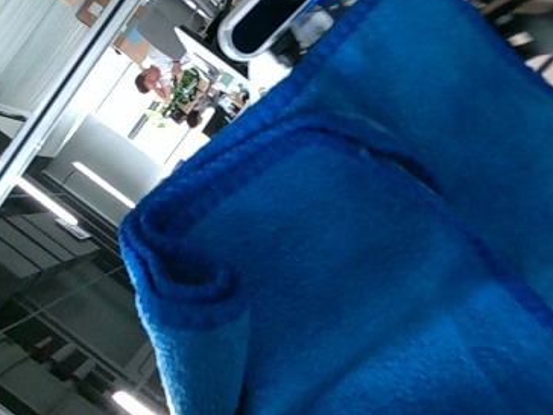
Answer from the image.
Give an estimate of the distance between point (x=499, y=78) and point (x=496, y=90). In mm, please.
About 4 millimeters apart.

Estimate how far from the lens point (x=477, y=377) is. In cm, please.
About 15.9 centimeters from the camera.

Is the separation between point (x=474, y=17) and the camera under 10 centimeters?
no

